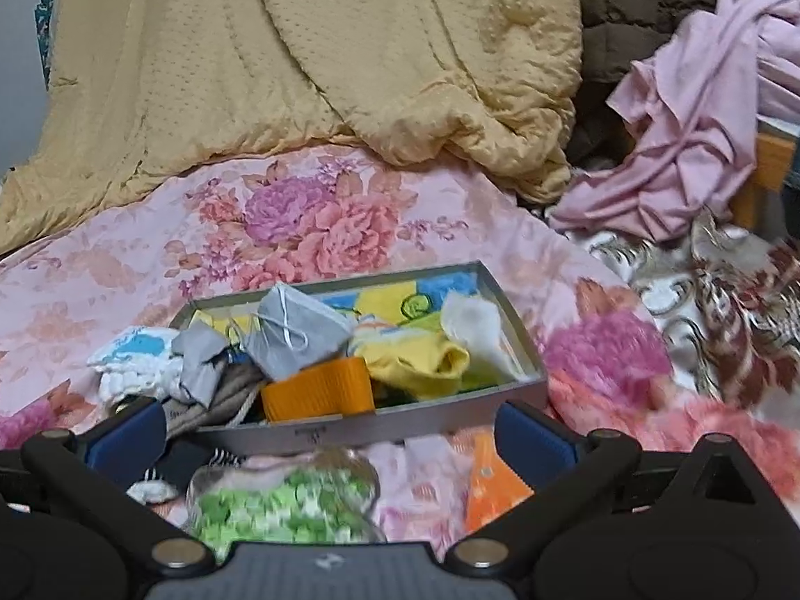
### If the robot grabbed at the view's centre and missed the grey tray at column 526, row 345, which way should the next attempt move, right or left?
right

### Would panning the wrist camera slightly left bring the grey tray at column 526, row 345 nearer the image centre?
no

